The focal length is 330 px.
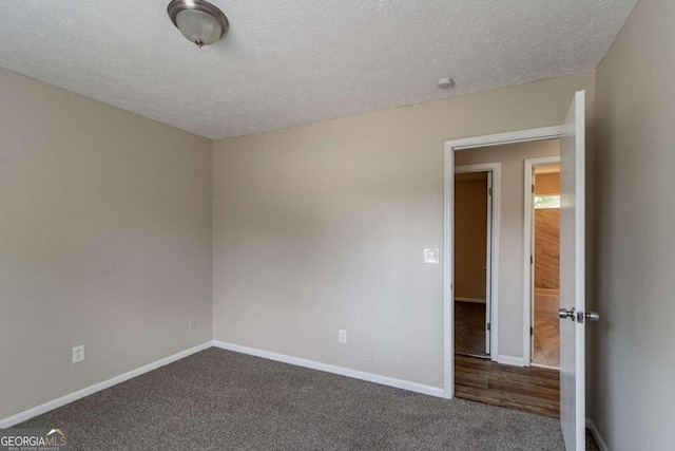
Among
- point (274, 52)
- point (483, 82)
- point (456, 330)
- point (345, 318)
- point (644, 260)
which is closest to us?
point (644, 260)

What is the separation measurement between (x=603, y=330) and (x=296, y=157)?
2.78 m

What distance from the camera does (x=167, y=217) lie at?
3.28 metres

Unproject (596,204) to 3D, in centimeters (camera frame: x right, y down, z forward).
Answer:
(170, -14, 213)

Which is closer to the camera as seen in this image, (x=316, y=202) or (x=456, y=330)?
(x=316, y=202)

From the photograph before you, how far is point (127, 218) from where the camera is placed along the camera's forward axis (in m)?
2.92

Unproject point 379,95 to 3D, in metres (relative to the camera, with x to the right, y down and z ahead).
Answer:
(0.33, -1.02, 2.56)

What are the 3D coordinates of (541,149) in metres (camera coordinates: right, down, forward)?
(2.04, -0.76, 3.27)

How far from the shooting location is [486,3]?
1.52 meters

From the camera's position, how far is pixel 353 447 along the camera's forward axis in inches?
79.8

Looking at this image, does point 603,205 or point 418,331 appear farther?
point 418,331

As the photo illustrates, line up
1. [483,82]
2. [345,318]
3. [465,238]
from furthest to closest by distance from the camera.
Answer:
[465,238]
[345,318]
[483,82]

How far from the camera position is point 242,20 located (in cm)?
163

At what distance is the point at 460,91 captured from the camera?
2.49 metres

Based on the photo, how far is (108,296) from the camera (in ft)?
9.12

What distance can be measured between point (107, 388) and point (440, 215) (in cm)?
312

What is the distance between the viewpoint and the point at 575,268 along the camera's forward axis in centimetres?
163

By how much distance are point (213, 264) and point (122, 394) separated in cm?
149

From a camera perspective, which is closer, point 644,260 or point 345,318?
point 644,260

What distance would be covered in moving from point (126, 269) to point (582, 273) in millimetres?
3349

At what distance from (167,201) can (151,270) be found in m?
0.70

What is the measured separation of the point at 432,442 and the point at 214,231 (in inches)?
117

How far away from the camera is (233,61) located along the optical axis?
2035 mm
